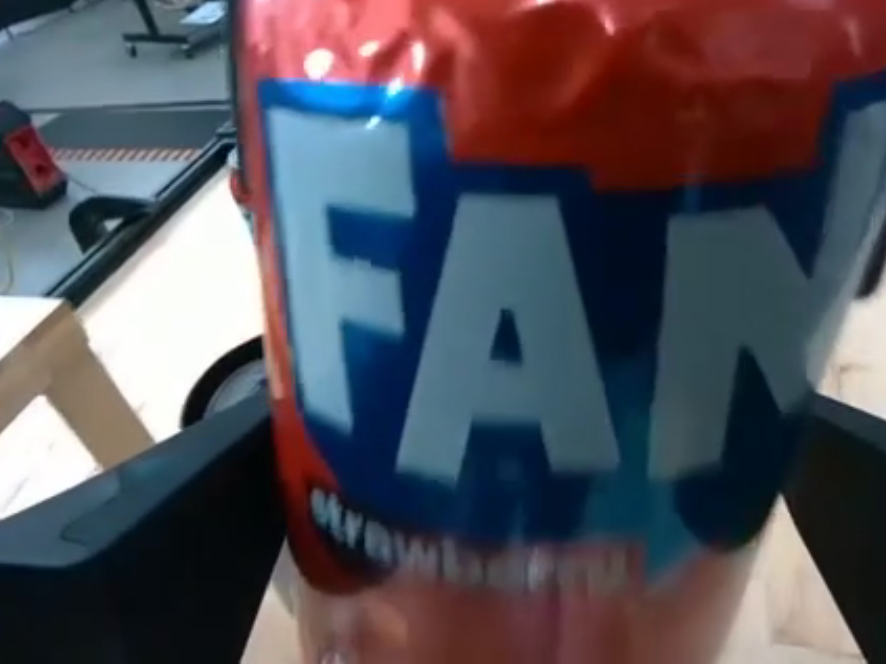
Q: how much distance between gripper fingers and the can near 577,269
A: About 5.5 centimetres
